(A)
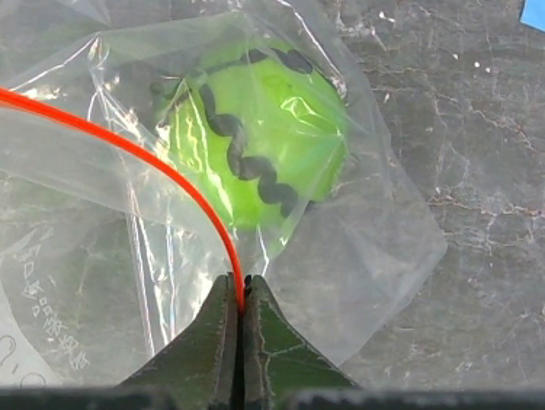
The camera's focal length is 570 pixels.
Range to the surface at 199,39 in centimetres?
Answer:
Roughly 28 cm from the viewpoint.
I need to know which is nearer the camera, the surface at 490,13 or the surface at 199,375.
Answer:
The surface at 199,375 is closer to the camera.
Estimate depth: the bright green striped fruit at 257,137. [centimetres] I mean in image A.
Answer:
Close to 29 cm.
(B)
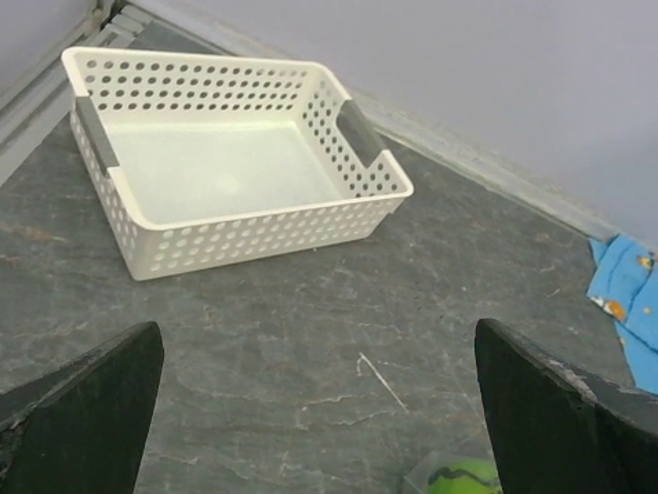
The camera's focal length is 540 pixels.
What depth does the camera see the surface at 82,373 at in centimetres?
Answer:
Depth: 10 cm.
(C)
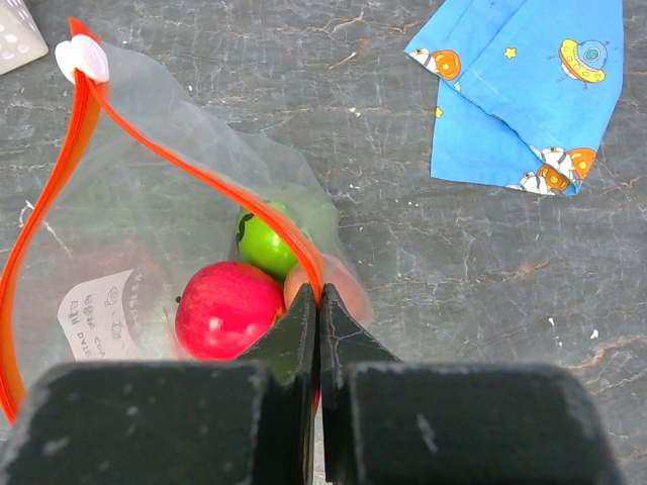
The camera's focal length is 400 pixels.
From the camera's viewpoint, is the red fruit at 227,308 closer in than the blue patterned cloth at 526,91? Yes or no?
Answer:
yes
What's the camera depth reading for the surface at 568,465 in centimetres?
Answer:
Somewhere near 3 cm.
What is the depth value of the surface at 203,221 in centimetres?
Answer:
It's 37 cm away.
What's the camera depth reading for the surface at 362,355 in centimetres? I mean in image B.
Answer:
About 50 cm.
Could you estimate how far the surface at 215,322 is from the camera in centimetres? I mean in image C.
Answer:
Depth: 26 cm.
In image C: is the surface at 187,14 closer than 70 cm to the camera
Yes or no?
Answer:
yes
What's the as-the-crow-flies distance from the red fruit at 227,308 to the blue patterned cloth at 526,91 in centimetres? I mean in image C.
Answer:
That's roughly 37 cm.
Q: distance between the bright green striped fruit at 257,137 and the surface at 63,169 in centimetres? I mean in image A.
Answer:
About 10 cm apart.
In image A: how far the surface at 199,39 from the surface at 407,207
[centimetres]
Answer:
Best guess: 14 cm.
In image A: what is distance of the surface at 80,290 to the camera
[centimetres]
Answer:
Its depth is about 28 cm.
